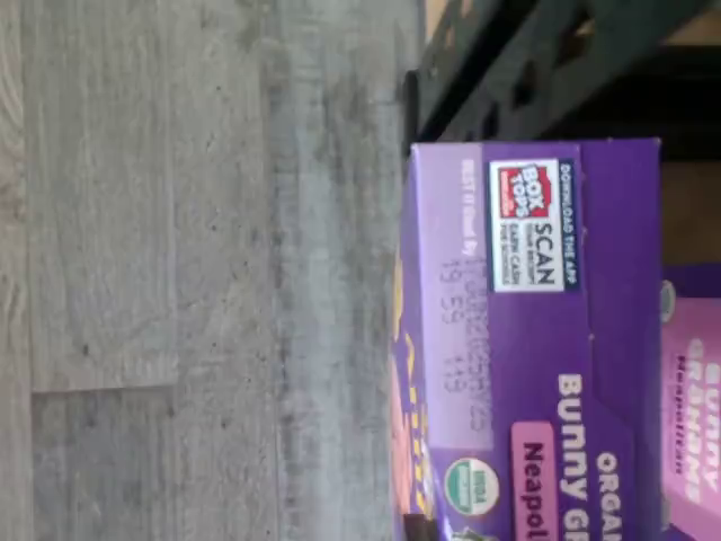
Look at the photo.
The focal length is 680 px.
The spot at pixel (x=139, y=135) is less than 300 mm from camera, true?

No

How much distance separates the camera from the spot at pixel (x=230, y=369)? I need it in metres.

~0.414 m

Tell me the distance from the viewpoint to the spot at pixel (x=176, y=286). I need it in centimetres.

~41.3 cm

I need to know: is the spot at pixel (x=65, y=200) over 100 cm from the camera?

No

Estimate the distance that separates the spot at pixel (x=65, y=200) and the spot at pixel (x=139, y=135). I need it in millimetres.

~58 mm

